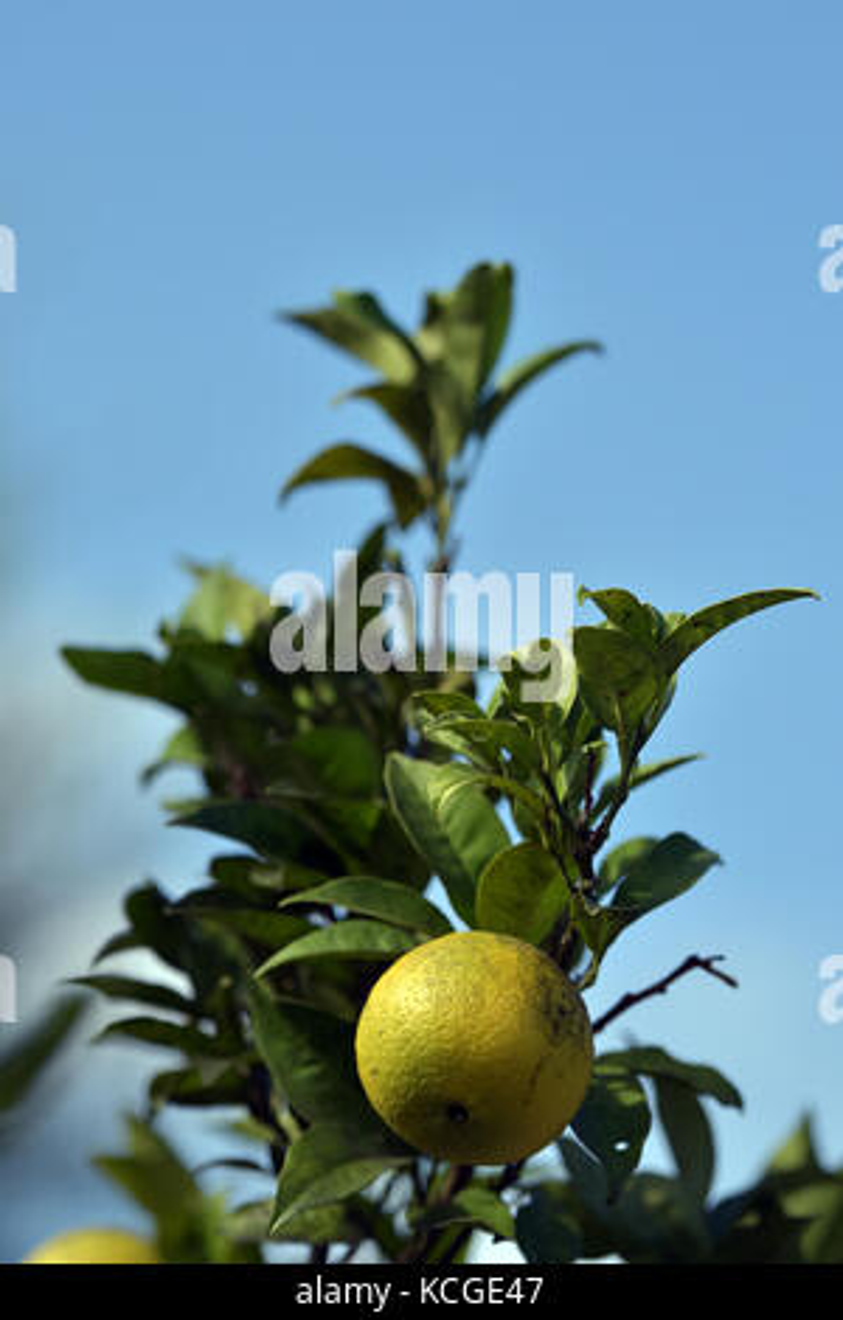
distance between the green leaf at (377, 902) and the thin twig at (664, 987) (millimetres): 98
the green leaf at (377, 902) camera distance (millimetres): 795
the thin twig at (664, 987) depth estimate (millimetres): 767
